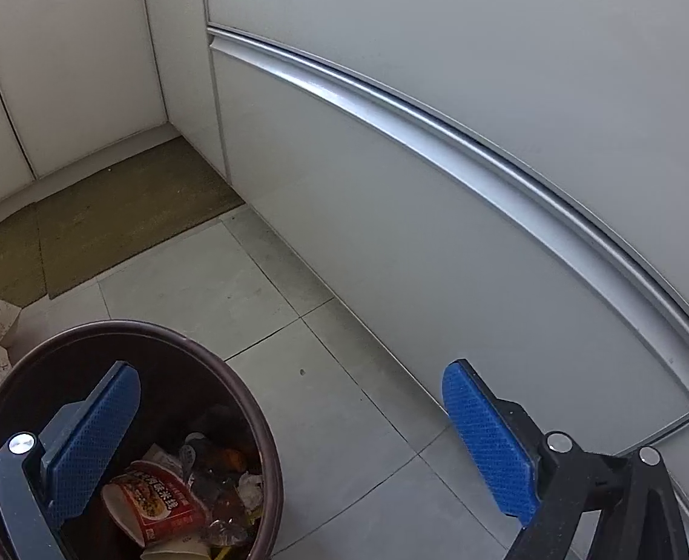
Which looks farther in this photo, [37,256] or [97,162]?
[97,162]

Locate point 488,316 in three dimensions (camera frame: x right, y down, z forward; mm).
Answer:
(126, 32, 309)

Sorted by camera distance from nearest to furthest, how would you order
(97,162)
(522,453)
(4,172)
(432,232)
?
(522,453) → (432,232) → (4,172) → (97,162)

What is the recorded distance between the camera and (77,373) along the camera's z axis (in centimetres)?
26.6

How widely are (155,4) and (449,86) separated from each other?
0.736 m

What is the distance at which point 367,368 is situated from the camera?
572 mm

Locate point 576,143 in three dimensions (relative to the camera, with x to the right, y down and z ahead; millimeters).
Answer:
(140, -77, 179)

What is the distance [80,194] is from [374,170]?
84.1 cm

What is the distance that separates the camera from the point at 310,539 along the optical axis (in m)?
0.403

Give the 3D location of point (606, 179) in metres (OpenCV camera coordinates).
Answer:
(0.156, -0.055, 0.173)

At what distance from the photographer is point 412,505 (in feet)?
1.446

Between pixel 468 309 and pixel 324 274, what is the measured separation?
0.854ft

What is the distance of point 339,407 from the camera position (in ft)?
1.731

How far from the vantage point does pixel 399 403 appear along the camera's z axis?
536 mm

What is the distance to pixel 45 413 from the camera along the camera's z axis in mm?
246

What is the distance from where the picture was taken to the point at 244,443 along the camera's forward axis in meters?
0.404

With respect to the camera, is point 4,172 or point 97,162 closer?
point 4,172

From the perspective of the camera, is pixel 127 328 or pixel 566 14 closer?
pixel 566 14

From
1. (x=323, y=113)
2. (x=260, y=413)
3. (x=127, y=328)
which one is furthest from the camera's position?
(x=323, y=113)

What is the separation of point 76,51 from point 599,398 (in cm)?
106.0

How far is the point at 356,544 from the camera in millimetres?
403

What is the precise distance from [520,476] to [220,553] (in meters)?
0.399
